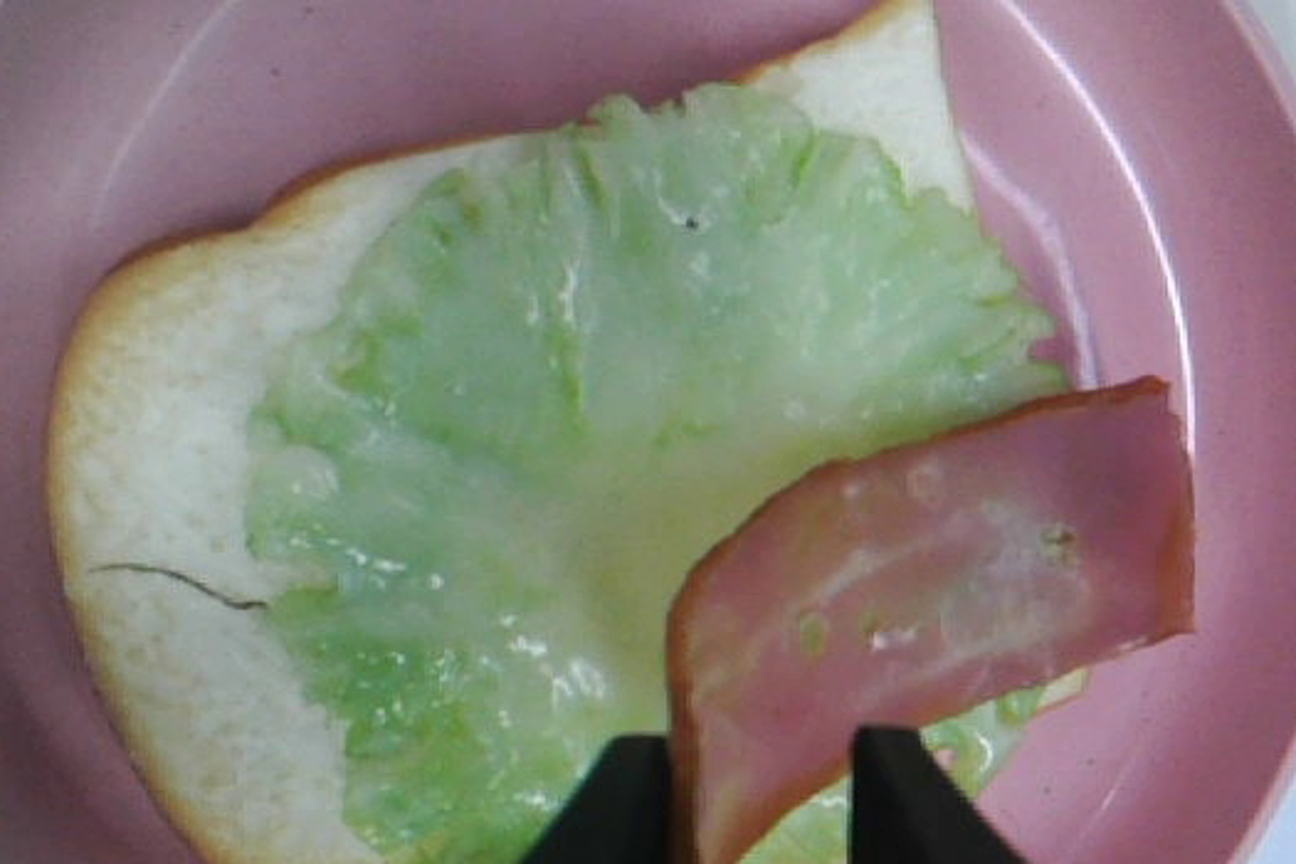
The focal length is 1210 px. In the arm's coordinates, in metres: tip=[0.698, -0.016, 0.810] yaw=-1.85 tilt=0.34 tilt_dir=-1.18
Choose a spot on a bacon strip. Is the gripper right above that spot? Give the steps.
Bacon strip: at (922, 578)
Spot straight below the gripper: (649, 671)
Error right in the picture ~ 0.028 m
Error up in the picture ~ 0.017 m
Picture right, in the arm's axes = (cos(yaw), sin(yaw)) = (cos(-1.85), sin(-1.85)) = (-0.276, -0.961)
Picture up, in the arm's axes = (-sin(yaw), cos(yaw)) = (0.961, -0.276)
Move = error right * picture right + error up * picture up = 0.028 * (-0.276, -0.961) + 0.017 * (0.961, -0.276) = (0.009, -0.032) m
Goal = tip + move = (0.698, -0.016) + (0.009, -0.032) = (0.707, -0.048) m
Distance to move = sqrt(0.009**2 + (-0.032)**2) = 0.033 m
Lined up (within 0.02 m)? 0.033 >= 0.02, so no
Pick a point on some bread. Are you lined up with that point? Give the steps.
Bread: at (181, 332)
Spot straight below the gripper: (649, 671)
Error right in the picture ~ -0.058 m
Error up in the picture ~ 0.045 m
Picture right, in the arm's axes = (cos(yaw), sin(yaw)) = (cos(-1.85), sin(-1.85)) = (-0.276, -0.961)
Picture up, in the arm's axes = (-sin(yaw), cos(yaw)) = (0.961, -0.276)
Move = error right * picture right + error up * picture up = -0.058 * (-0.276, -0.961) + 0.045 * (0.961, -0.276) = (0.059, 0.043) m
Goal = tip + move = (0.698, -0.016) + (0.059, 0.043) = (0.757, 0.027) m
Distance to move = sqrt(0.059**2 + 0.043**2) = 0.073 m
Lined up (within 0.02 m)? 0.073 >= 0.02, so no
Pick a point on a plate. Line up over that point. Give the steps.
Plate: at (149, 107)
Spot straight below the gripper: (649, 671)
Error right in the picture ~ -0.063 m
Error up in the picture ~ 0.074 m
Picture right, in the arm's axes = (cos(yaw), sin(yaw)) = (cos(-1.85), sin(-1.85)) = (-0.276, -0.961)
Picture up, in the arm's axes = (-sin(yaw), cos(yaw)) = (0.961, -0.276)
Move = error right * picture right + error up * picture up = -0.063 * (-0.276, -0.961) + 0.074 * (0.961, -0.276) = (0.089, 0.040) m
Goal = tip + move = (0.698, -0.016) + (0.089, 0.040) = (0.787, 0.024) m
Distance to move = sqrt(0.089**2 + 0.040**2) = 0.098 m
Lined up already (within 0.02 m)? 0.098 >= 0.02, so no
